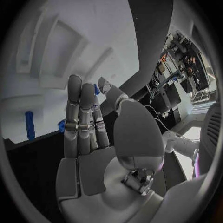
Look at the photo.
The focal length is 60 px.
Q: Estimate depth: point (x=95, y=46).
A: Measured from the camera, point (x=95, y=46) is 6.9 centimetres away.
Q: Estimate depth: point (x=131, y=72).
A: Measured from the camera, point (x=131, y=72) is 18.7 centimetres away.
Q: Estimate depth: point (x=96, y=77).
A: Measured from the camera, point (x=96, y=77) is 12.2 centimetres away.
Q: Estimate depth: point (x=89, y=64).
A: Measured from the camera, point (x=89, y=64) is 9.0 centimetres away.
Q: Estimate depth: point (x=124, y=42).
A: Measured from the camera, point (x=124, y=42) is 8.2 centimetres away.
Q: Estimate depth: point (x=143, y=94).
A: Measured from the camera, point (x=143, y=94) is 126.7 centimetres away.
